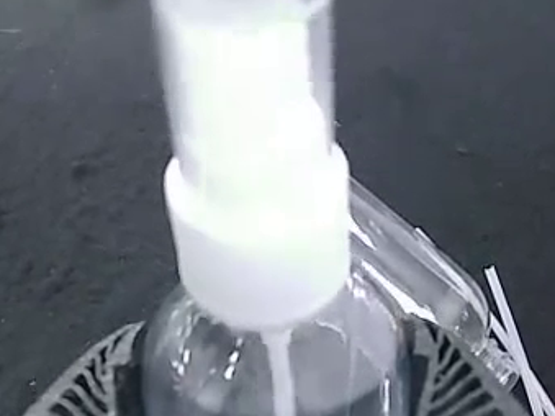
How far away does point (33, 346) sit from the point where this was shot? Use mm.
approx. 267 millimeters

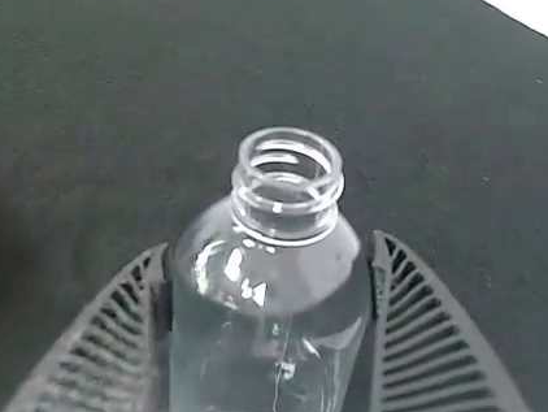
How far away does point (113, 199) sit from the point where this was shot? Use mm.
approx. 240 millimeters

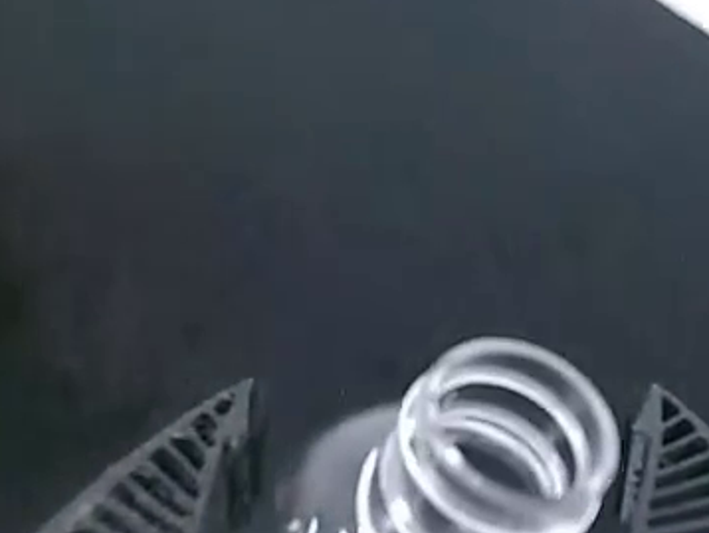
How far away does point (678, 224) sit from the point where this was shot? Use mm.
approx. 289 millimeters

